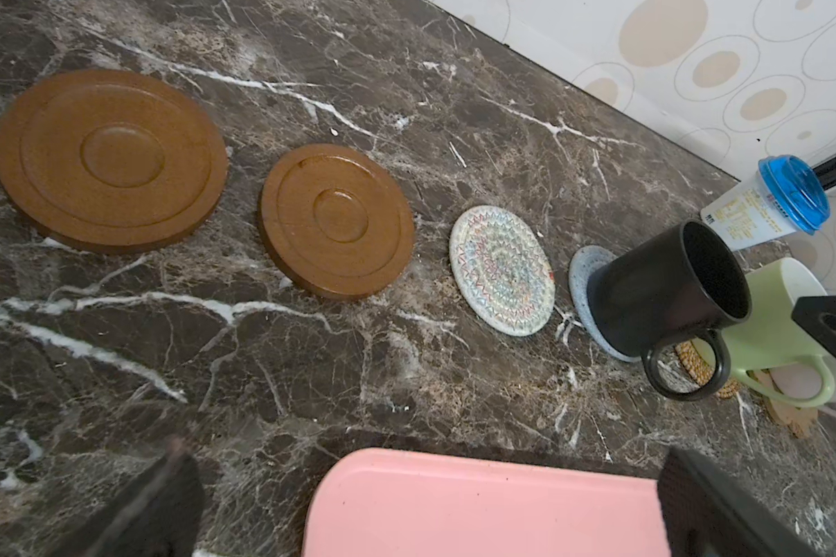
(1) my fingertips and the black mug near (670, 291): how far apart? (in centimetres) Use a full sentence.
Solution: The straight-line distance between the gripper tips and the black mug near (670, 291) is 31.6 cm.
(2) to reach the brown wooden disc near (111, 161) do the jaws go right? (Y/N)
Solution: N.
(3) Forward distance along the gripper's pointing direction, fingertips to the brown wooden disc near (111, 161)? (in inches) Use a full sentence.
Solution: The remaining forward travel before the fingers are even with the brown wooden disc near (111, 161) is 7.2 in.
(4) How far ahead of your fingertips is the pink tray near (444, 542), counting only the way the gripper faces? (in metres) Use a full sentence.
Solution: Projected onto the approach axis, the distance from the fingertips to the pink tray near (444, 542) comes to 0.095 m.
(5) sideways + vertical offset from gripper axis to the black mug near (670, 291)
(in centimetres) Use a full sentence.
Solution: Aligning the claw with the black mug near (670, 291) in the end effector's frame takes 18.2 cm right and 11.9 cm down.
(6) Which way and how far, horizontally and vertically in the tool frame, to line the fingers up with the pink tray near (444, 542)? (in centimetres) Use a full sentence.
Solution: Aligning the claw with the pink tray near (444, 542) in the tool frame takes 0.8 cm right and 18.6 cm down.
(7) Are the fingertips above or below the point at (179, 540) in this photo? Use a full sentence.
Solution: In the photo, the fingertips are above the point at (179, 540).
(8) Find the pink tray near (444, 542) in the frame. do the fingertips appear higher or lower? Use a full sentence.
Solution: In the frame, the fingertips appear higher than the pink tray near (444, 542).
